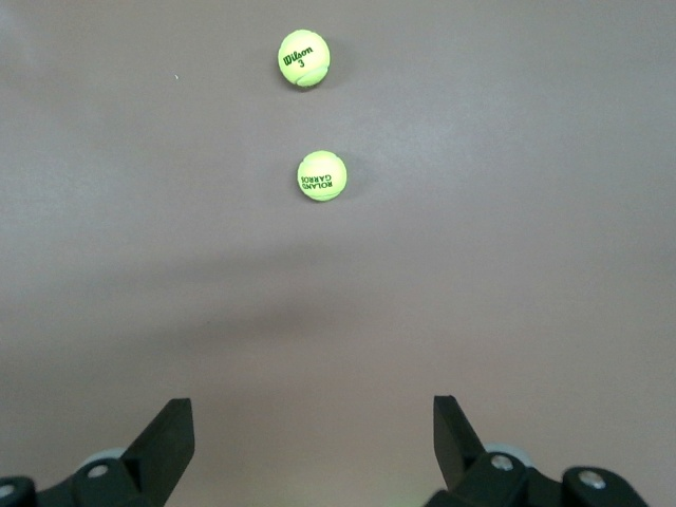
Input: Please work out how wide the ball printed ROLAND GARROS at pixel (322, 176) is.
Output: 6.7 centimetres
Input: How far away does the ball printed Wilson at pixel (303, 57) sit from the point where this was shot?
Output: 51.8 centimetres
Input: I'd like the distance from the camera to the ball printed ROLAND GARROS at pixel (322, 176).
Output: 54.4 centimetres
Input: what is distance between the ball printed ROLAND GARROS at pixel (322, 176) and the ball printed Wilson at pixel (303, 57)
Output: 15.2 centimetres
